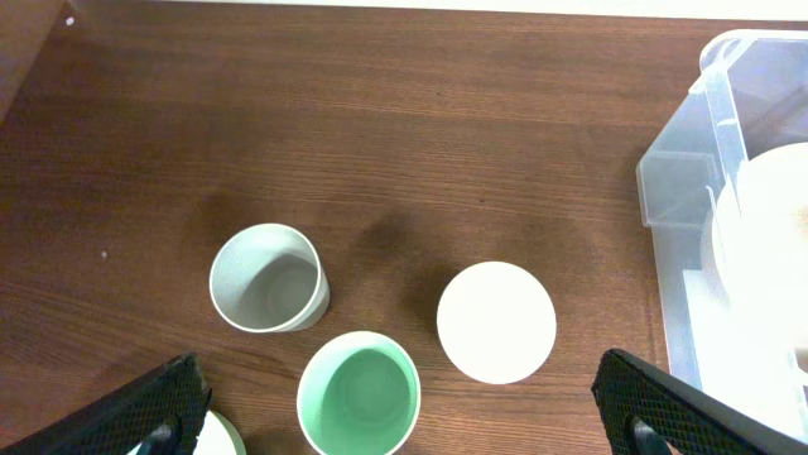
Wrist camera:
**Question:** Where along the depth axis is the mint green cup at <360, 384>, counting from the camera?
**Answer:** About 33 centimetres.

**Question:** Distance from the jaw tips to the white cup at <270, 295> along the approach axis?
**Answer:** About 23 centimetres.

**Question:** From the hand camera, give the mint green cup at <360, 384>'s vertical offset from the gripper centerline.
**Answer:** Down by 19 centimetres.

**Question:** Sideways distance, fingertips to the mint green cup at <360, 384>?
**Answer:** Left by 4 centimetres.

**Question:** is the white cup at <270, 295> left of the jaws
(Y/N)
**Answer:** Y.

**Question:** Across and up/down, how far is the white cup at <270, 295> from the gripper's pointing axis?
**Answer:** Left by 12 centimetres and down by 14 centimetres.

